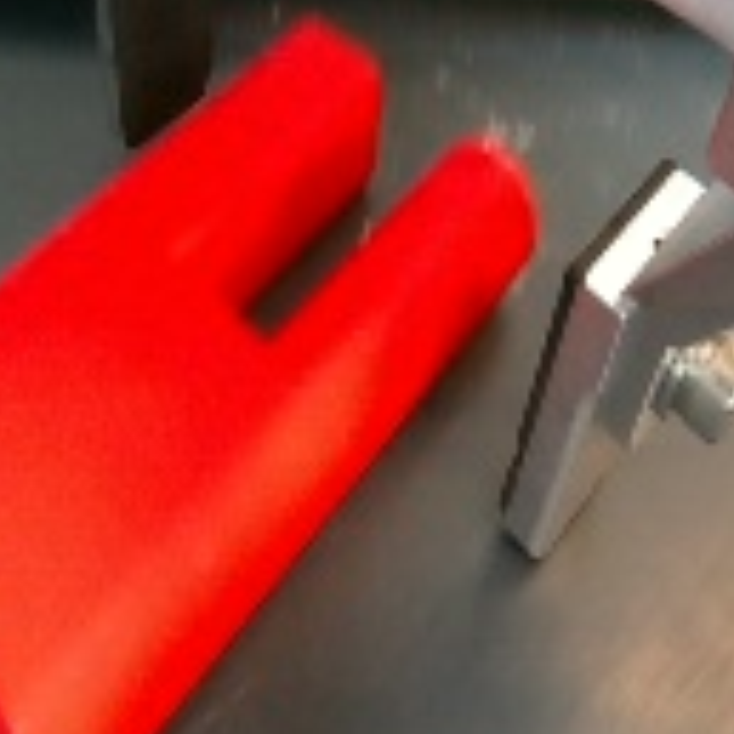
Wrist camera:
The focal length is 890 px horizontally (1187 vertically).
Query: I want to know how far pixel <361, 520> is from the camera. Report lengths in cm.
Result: 13.3
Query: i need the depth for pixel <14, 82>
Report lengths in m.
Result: 0.179
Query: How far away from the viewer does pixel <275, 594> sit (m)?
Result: 0.125
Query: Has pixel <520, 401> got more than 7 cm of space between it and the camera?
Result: yes
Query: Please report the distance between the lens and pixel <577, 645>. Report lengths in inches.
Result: 5.0
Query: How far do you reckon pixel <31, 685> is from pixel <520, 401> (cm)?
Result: 8.6
